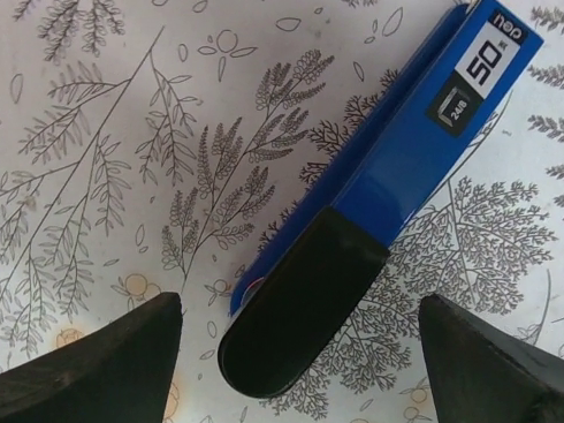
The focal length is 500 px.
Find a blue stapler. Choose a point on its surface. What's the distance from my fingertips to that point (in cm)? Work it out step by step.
Where the fingertips would meet: pixel (300, 306), depth ≈ 14.9 cm
Blue stapler: pixel (306, 280), depth ≈ 14.8 cm
Forward = object depth − fingertip depth = 14.8 − 14.9 = -0.1 cm
Right of the fingertips ≈ 0.2 cm
Down from the fingertips ≈ -0.8 cm
Distance = √(forward² + right² + down²) = √((-0.1)² + 0.2² + (-0.8)²) = 0.8 cm
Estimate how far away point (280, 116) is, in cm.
19.4
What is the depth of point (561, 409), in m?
0.069
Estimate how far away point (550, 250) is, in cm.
19.7
